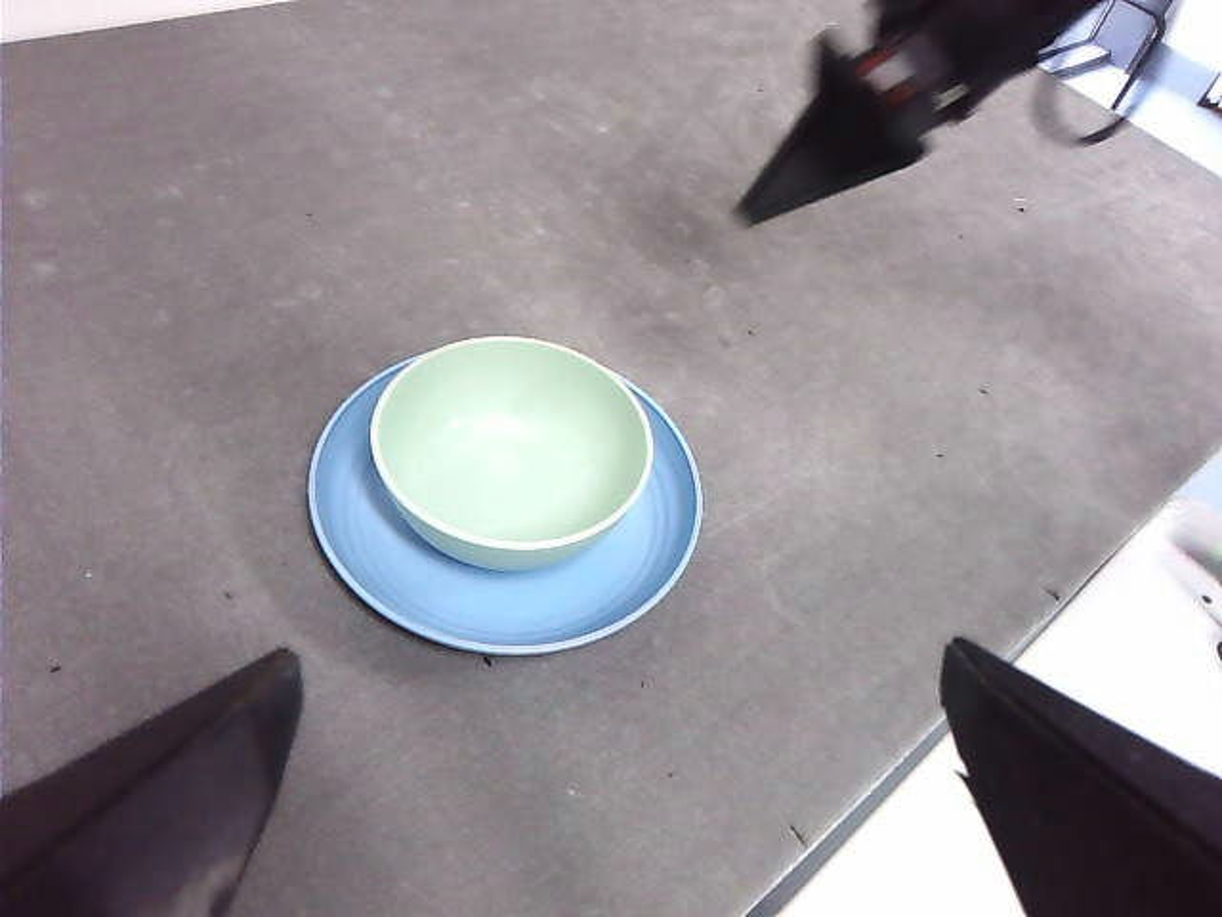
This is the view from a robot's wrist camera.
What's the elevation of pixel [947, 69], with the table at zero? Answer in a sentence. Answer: Pixel [947, 69] is 21.0 centimetres above the table.
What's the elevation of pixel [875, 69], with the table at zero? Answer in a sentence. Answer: Relative to the table, the height of pixel [875, 69] is 20.5 centimetres.
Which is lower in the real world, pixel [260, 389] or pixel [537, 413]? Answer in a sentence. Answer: Of pixel [260, 389] and pixel [537, 413], pixel [260, 389] is lower.
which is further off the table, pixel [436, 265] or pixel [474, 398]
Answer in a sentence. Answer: Of pixel [436, 265] and pixel [474, 398], pixel [474, 398] is higher.
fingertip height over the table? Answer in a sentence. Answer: The fingertips are 26.8 centimetres off the table.
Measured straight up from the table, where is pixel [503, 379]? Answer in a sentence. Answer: Pixel [503, 379] is 3.8 centimetres above the table.
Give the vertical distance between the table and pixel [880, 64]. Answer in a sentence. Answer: Relative to the table, the height of pixel [880, 64] is 20.6 centimetres.
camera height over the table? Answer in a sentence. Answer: The lens's height over the table is 38.0 centimetres.
